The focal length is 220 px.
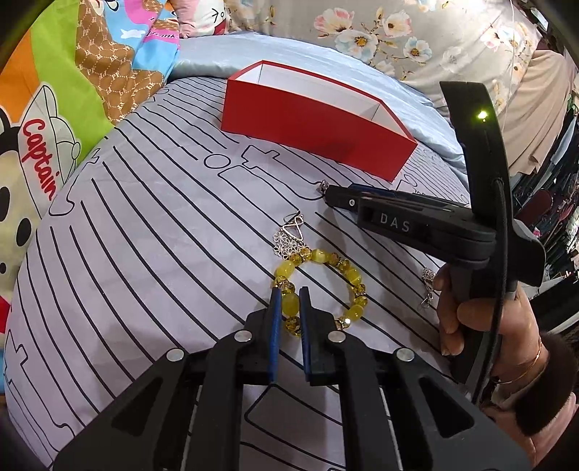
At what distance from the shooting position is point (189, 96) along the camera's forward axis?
271 millimetres

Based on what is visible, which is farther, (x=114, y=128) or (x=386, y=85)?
(x=386, y=85)

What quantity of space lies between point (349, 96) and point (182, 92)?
0.288 m

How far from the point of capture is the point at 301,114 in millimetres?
210

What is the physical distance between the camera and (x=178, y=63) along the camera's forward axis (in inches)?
11.80

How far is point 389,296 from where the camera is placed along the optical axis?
0.535 ft

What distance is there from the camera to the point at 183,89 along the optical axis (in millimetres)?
287

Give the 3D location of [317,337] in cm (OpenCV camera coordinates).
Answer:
(1.1, 3.9, 7.9)

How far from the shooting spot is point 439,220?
91mm

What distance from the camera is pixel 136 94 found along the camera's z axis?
256 millimetres

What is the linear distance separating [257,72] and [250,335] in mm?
374

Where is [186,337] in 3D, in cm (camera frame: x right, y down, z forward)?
(-5.8, 5.8, 10.7)

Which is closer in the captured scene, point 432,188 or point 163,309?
point 163,309

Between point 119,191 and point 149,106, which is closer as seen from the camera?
point 119,191

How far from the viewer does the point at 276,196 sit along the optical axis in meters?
0.189

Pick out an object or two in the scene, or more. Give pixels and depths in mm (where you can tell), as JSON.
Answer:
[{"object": "silver pendant earring", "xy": [289, 237], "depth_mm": 168}, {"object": "yellow bead bracelet", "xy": [340, 264]}]

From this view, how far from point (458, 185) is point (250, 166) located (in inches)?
17.49

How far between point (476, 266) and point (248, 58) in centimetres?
53.9
